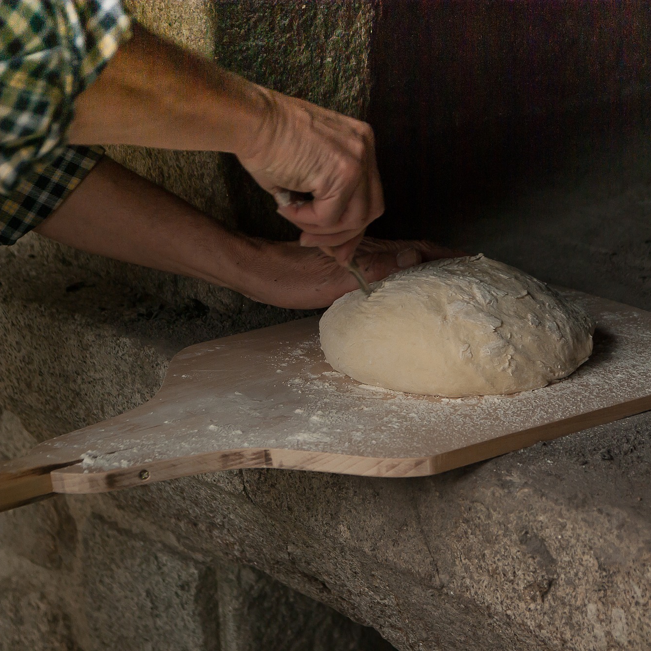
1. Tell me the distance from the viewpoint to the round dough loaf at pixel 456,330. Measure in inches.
44.4 inches
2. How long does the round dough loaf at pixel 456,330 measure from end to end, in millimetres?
240 millimetres
